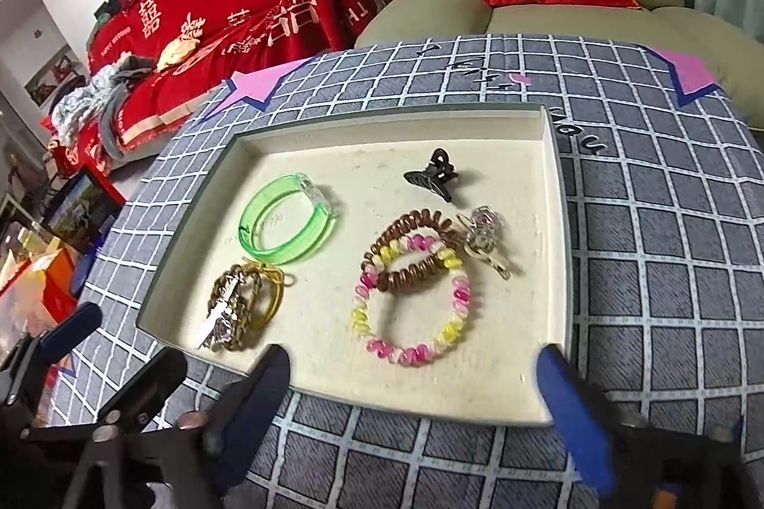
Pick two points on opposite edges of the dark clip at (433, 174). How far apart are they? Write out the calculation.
Actual size ≈ 2.9 cm
Edges: (426, 189), (446, 151)
Apparent size = sqrt((446 - 426)^2 + (189 - 151)^2) = 43 px
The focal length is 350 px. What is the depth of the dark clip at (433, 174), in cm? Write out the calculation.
Depth = focal length * actual size / apparent size = 350 * 2.9 / 43 = 23.6 cm
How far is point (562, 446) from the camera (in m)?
0.14
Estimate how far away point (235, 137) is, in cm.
29.7
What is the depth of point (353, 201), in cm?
25.0
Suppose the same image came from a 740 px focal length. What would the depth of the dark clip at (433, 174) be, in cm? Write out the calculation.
Depth = focal length * actual size / apparent size = 740 * 2.9 / 43 = 49.9 cm
